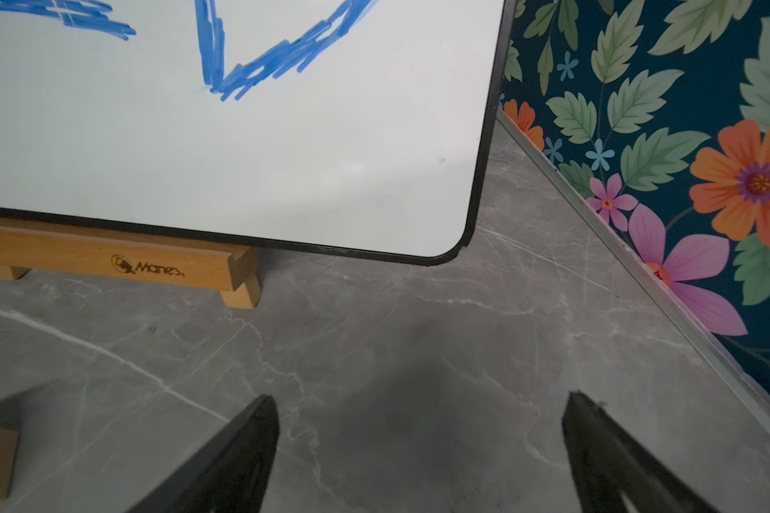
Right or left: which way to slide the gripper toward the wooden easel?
left

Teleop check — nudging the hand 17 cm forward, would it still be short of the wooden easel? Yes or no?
no

